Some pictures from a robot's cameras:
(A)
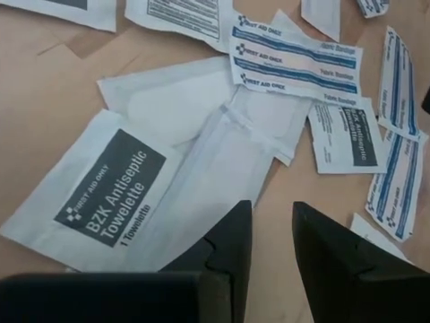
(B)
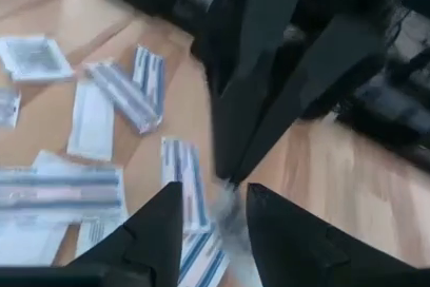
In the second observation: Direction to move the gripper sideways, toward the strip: left.
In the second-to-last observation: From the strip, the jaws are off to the left as seen in the photo.
